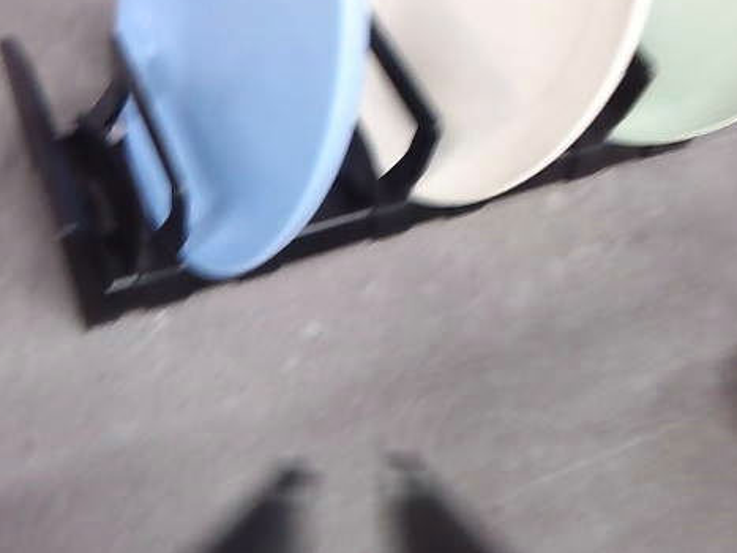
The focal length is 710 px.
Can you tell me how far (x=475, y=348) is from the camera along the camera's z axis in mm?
384

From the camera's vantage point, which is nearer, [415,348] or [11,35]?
[415,348]

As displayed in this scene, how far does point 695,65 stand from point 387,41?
19.2cm

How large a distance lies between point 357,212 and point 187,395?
0.131 m

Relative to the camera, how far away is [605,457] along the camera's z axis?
1.192 ft

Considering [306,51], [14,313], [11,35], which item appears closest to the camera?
[306,51]

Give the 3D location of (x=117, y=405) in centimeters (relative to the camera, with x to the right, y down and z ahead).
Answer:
(-11.8, 6.1, 33.4)

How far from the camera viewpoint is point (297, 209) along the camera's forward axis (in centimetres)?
28.3

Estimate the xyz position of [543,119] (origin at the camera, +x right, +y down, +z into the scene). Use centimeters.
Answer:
(8.7, -7.8, 36.2)

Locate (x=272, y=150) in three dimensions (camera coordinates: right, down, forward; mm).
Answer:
(-43, -56, 319)

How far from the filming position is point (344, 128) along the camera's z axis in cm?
26.5

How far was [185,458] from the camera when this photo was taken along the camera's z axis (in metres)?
0.326

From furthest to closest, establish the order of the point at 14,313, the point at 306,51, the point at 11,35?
1. the point at 11,35
2. the point at 14,313
3. the point at 306,51

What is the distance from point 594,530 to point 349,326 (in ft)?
0.510

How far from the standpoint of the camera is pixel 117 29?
37.8 centimetres

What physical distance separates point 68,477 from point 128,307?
86 millimetres

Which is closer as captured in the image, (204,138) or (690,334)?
(204,138)

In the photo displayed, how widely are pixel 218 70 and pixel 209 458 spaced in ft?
0.620

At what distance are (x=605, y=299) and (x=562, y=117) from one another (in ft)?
0.391

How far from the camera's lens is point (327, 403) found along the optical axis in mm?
353

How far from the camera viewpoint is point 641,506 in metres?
0.353

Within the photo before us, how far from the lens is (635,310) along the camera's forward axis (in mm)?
417

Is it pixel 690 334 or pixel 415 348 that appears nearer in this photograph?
pixel 415 348
